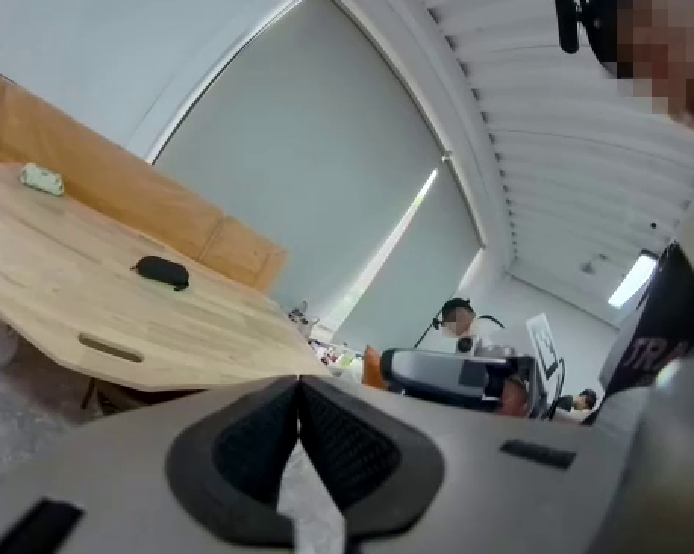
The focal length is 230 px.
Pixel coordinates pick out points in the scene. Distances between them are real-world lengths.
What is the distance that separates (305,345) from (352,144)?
4.376 ft

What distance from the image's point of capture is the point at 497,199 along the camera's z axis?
2503 mm

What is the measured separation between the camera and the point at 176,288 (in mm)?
565

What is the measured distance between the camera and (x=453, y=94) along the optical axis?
1.492 meters

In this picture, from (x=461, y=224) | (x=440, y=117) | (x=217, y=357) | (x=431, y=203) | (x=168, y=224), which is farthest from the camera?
(x=461, y=224)

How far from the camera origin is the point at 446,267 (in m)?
2.844

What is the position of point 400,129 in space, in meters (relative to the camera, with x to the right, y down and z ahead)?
(0.470, -1.153, 1.640)

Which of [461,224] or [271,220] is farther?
[461,224]

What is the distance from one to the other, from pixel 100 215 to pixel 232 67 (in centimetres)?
101.2

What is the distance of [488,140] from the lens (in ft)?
6.133

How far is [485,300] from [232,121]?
164.75 inches

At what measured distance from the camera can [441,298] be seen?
123.03 inches

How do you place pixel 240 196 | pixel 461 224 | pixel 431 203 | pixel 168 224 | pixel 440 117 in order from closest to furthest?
pixel 168 224 → pixel 240 196 → pixel 440 117 → pixel 431 203 → pixel 461 224

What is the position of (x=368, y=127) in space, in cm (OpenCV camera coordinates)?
(19.6, -105.8, 147.6)

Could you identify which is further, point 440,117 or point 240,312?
point 440,117

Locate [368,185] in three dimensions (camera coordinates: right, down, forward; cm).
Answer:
(18.2, -68.7, 167.2)

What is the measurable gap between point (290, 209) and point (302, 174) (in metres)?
0.236

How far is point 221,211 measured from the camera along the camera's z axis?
909 millimetres

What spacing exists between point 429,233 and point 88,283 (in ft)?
8.340

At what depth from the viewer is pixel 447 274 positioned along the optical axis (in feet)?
9.659

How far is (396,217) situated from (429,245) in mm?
677

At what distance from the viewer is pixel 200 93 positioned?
79.1 cm

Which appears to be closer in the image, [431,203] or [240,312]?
[240,312]
